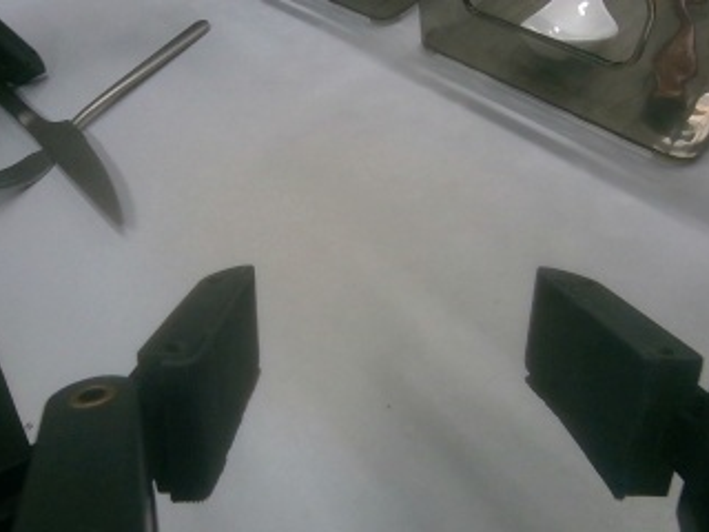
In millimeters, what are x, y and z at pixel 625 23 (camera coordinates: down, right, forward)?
(-87, 97, 172)

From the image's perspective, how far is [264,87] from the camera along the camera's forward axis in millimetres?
266

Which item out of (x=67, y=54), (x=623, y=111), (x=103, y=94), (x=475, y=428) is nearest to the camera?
(x=475, y=428)

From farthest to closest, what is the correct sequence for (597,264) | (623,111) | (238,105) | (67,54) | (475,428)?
1. (67,54)
2. (238,105)
3. (623,111)
4. (597,264)
5. (475,428)

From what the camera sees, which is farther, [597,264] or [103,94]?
[103,94]

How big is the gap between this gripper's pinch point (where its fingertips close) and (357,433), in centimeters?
6.2

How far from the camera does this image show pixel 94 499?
4.9 centimetres

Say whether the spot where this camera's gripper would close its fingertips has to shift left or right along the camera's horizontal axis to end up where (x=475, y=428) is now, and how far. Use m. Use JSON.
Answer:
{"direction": "right", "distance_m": 0.030}

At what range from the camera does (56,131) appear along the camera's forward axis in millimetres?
267

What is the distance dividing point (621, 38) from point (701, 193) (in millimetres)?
67

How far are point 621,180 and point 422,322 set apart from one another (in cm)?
10.3

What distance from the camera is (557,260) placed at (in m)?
0.18

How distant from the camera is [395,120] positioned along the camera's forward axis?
0.770 ft

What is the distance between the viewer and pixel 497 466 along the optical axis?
14.2 centimetres

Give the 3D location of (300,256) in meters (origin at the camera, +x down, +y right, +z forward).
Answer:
(-0.004, -0.022, 0.197)

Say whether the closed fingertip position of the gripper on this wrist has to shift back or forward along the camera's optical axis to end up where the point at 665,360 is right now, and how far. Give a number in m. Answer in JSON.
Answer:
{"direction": "back", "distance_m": 0.046}

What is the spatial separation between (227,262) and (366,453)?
0.317 ft

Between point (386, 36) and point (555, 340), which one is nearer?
point (555, 340)

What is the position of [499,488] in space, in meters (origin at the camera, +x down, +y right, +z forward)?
(0.064, 0.042, 0.139)

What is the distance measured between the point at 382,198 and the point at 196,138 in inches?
4.30

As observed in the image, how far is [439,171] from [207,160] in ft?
0.37

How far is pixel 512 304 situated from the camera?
0.561 ft

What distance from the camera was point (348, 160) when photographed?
224 millimetres

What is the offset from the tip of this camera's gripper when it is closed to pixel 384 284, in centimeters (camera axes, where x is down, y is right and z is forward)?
(0.1, 0.4, 7.1)

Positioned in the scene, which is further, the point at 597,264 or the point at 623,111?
the point at 623,111

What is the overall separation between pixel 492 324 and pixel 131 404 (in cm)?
13.0

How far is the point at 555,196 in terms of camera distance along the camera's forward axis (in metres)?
0.20
